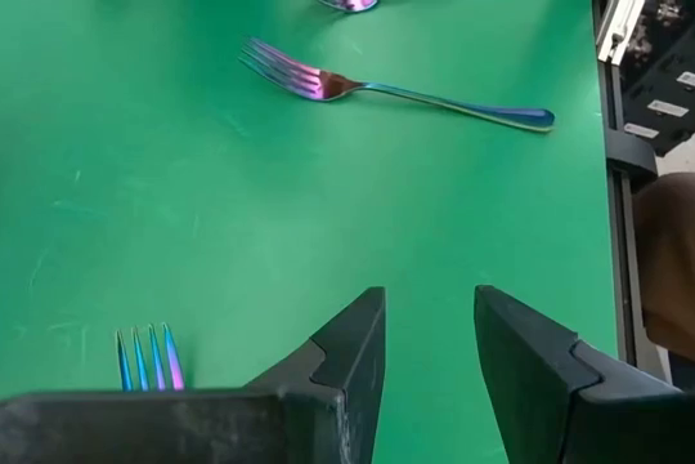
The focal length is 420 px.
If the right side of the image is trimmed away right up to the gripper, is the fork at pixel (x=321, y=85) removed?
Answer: no
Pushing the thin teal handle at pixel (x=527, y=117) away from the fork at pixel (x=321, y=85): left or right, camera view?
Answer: right
